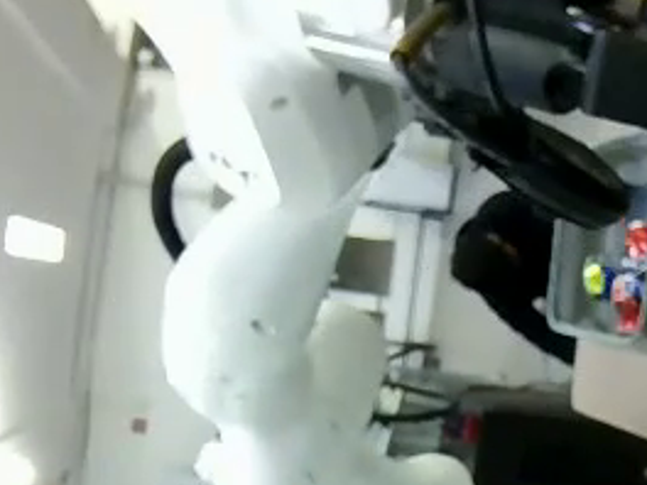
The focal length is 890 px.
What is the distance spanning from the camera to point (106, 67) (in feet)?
18.615

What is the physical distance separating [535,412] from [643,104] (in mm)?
1892

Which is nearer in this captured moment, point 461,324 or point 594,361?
point 594,361

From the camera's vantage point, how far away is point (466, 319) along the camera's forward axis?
542.9 cm

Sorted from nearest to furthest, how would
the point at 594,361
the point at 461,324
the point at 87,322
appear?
1. the point at 594,361
2. the point at 461,324
3. the point at 87,322

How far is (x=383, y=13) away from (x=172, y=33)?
4.70 inches

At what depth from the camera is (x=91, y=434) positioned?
5966mm

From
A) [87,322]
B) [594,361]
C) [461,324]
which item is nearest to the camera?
[594,361]

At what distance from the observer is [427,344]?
20.495 ft

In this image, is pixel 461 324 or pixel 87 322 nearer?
pixel 461 324

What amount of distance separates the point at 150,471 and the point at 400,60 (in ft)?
19.716

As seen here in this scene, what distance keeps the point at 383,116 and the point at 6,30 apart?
3749 mm

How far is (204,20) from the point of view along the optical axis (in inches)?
14.52

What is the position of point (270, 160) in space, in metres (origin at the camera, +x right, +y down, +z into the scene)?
(-0.022, -0.035, 0.379)

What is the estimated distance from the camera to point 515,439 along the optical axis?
2042 mm

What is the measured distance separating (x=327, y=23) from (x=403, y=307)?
19.997ft

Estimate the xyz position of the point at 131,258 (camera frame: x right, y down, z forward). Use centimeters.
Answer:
(-133.2, 9.6, 616.0)

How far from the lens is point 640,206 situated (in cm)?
103.0

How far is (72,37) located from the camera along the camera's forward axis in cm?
479.9

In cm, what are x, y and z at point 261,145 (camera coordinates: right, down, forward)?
(-2.6, -4.0, 37.5)

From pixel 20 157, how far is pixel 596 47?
429.2 centimetres

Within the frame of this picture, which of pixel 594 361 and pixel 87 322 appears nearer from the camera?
pixel 594 361

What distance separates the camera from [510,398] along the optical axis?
7.281ft
